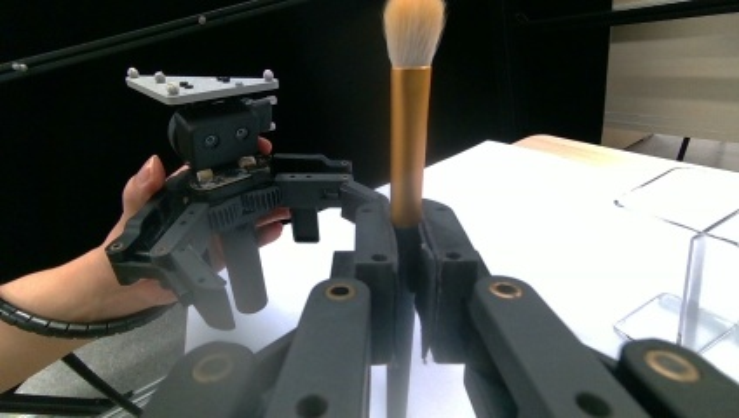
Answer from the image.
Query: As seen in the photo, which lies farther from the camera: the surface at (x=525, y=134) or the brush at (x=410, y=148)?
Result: surface at (x=525, y=134)
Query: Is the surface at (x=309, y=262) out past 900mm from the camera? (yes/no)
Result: no
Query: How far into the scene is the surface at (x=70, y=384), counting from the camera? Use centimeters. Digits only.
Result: 133.7
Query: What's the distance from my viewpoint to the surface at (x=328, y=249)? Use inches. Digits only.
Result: 17.7
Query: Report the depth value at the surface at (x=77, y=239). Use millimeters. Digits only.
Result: 1060
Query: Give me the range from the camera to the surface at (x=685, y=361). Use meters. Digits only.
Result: 0.053
